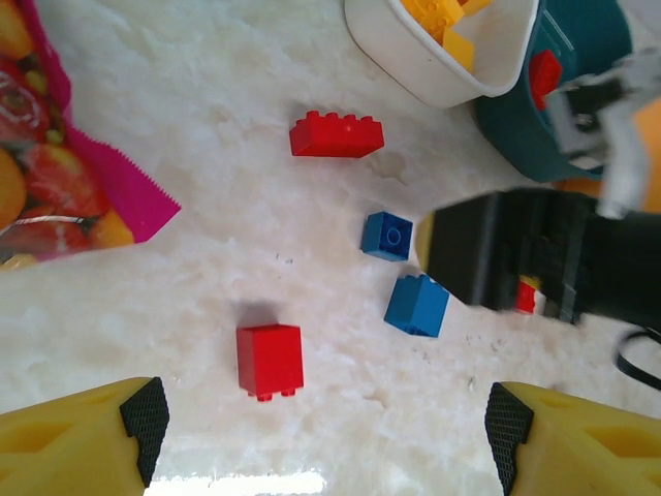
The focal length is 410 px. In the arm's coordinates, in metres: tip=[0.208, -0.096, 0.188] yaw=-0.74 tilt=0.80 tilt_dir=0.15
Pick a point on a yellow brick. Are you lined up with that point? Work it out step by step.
Yellow brick: at (455, 43)
Going straight down, the gripper lands at: (166, 341)
Error right in the image: about 0.222 m
Error up in the image: about 0.253 m
Image right, in the arm's axes = (cos(yaw), sin(yaw)) = (cos(-0.74), sin(-0.74)) = (0.738, -0.674)
Image up, in the arm's axes = (-sin(yaw), cos(yaw)) = (0.674, 0.738)
Move = error right * image right + error up * image up = 0.222 * (0.738, -0.674) + 0.253 * (0.674, 0.738) = (0.334, 0.037) m
Target = tip + move = (0.208, -0.096) + (0.334, 0.037) = (0.542, -0.059) m
Distance to move = sqrt(0.334^2 + 0.037^2) = 0.336 m
Lined up (within 0.02 m)? 0.336 >= 0.02, so no
